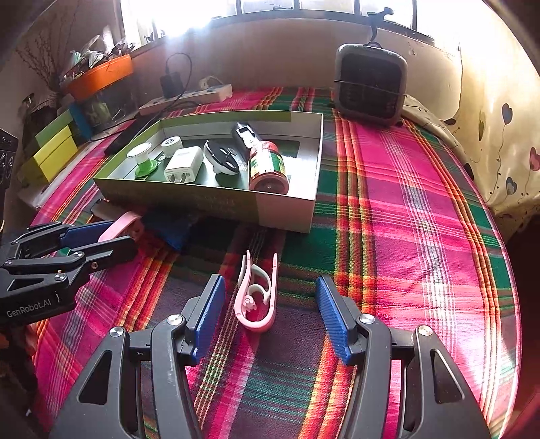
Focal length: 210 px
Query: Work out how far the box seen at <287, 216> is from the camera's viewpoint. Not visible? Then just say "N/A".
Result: That's 0.14 meters.
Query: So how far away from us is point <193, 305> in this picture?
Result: The camera is 0.09 meters from point <193, 305>.
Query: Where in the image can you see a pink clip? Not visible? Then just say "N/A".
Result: <258, 297>
